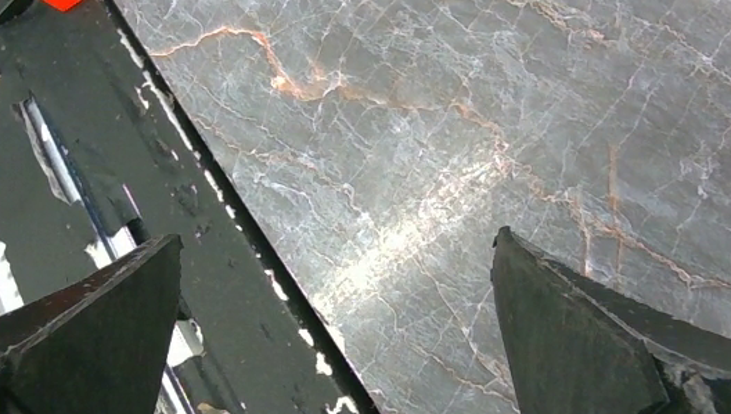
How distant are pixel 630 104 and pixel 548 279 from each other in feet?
0.373

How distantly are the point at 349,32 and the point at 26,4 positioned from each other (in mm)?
203

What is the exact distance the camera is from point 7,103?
1.013 ft

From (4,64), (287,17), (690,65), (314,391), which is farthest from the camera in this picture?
(4,64)

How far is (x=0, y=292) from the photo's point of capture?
28.6cm

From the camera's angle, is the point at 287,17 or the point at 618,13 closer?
the point at 618,13

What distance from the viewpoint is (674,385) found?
0.230 ft

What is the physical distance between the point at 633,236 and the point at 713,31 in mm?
72

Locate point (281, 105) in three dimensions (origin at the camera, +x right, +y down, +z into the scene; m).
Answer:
(-0.035, -0.043, 0.250)

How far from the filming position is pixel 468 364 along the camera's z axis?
0.204 m

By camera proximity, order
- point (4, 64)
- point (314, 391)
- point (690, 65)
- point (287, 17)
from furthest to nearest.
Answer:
1. point (4, 64)
2. point (287, 17)
3. point (314, 391)
4. point (690, 65)

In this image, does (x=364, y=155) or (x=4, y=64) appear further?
(x=4, y=64)

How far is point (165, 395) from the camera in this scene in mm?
240

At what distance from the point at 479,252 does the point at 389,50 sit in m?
0.087

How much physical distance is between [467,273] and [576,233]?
0.038m

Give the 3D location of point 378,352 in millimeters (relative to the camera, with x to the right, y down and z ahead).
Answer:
(5, 52, 216)

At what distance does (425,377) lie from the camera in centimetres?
20.9

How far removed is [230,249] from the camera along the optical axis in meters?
0.246

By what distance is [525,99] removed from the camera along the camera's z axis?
0.213m

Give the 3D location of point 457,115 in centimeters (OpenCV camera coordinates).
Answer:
(3.4, -3.4, 22.1)

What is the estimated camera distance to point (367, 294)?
22.1 centimetres

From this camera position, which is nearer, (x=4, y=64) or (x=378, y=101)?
(x=378, y=101)

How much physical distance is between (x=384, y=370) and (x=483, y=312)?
41 mm
